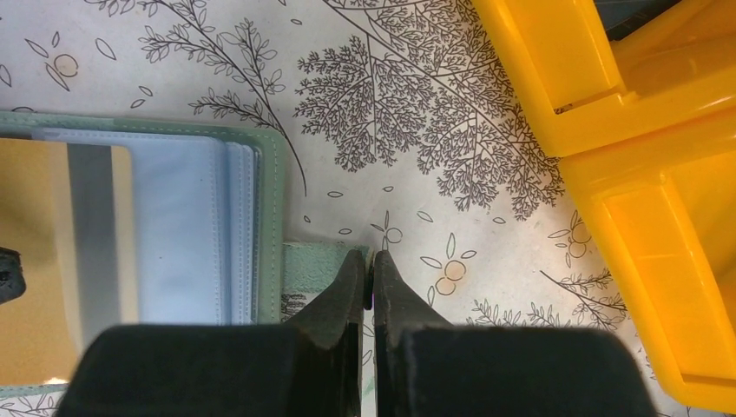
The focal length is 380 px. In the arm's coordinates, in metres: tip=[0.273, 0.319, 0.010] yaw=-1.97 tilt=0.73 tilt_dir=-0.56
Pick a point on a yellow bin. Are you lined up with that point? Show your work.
Yellow bin: at (627, 100)
Going straight down, the gripper lands at: (367, 255)
Gap right in the image ≈ 0.070 m
Gap up in the image ≈ 0.056 m
Image right, in the arm's axes = (cos(yaw), sin(yaw)) = (cos(-1.97), sin(-1.97)) = (-0.389, -0.921)
Image up, in the arm's axes = (-sin(yaw), cos(yaw)) = (0.921, -0.389)
Move = gap right · image right + gap up · image up = 0.070 · (-0.389, -0.921) + 0.056 · (0.921, -0.389) = (0.024, -0.086) m
New position = tip + move = (0.273, 0.319) + (0.024, -0.086) = (0.297, 0.233) m
Length of the move = √(0.024² + (-0.086)²) = 0.089 m
Lined up (within 0.02 m)? 0.089 ≥ 0.02, so no
